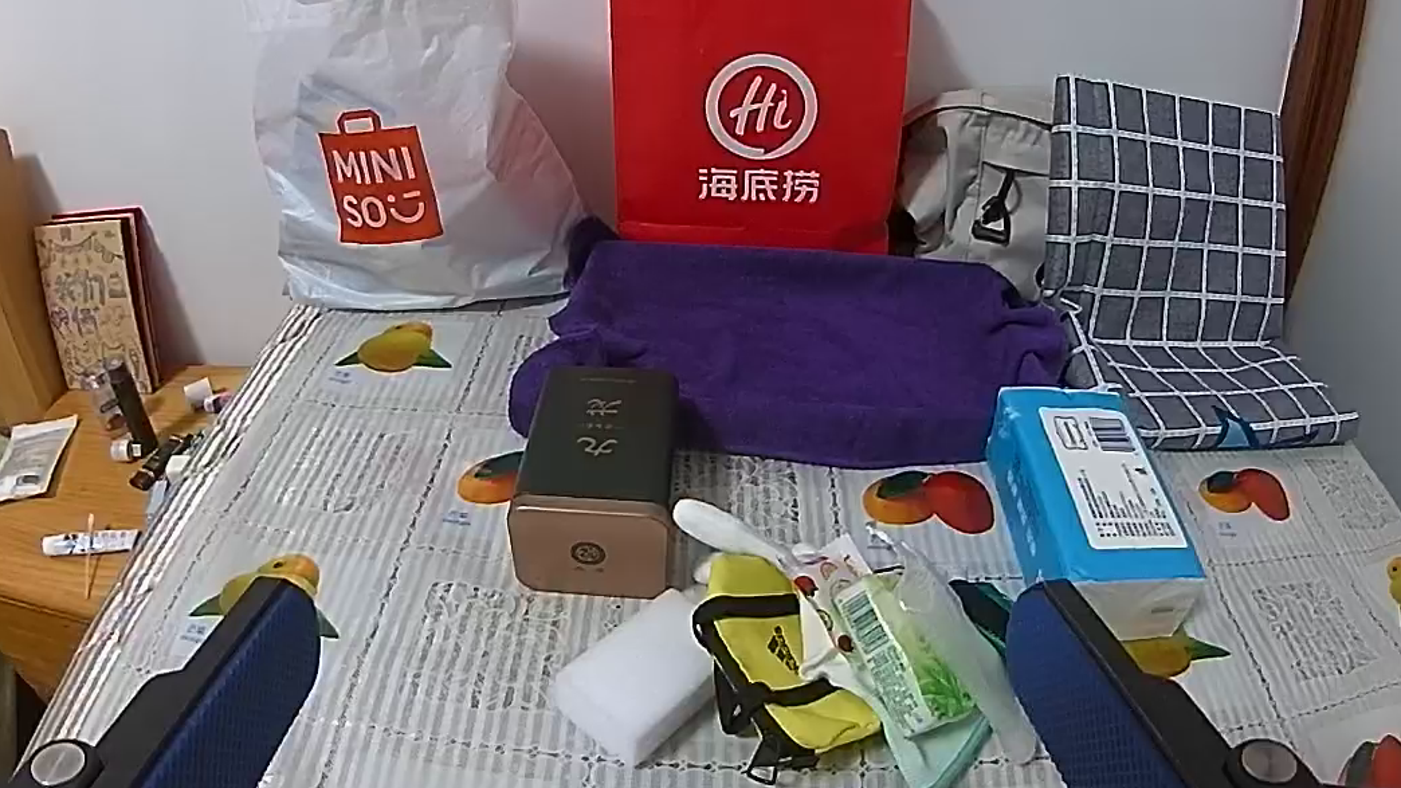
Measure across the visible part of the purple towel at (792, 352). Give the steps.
Physical span ~ 35.8 cm
Opposite edges: (553, 328), (1057, 380)
Span in pixels = sqrt((1057 - 553)**2 + (380 - 328)**2) = 507 px
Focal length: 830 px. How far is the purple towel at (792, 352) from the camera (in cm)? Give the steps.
Distance = focal length * physical span / span in pixels = 830 * 35.8 / 507 = 58.6 cm
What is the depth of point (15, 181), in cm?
73.6
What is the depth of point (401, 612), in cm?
41.1
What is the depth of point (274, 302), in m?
0.857
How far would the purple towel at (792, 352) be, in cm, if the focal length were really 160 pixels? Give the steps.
Distance = focal length * physical span / span in pixels = 160 * 35.8 / 507 = 11.3 cm
